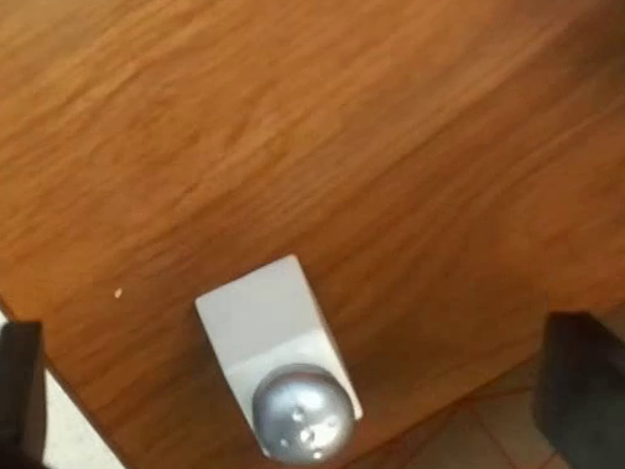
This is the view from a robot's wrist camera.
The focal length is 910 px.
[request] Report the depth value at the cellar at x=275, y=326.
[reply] Approximately 27.1 cm
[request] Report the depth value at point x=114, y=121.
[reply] Approximately 27.7 cm
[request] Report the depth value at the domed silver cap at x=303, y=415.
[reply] Approximately 24.2 cm
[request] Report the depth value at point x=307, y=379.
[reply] Approximately 24.9 cm
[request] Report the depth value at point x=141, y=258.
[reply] Approximately 29.0 cm
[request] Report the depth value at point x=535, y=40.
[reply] Approximately 29.3 cm
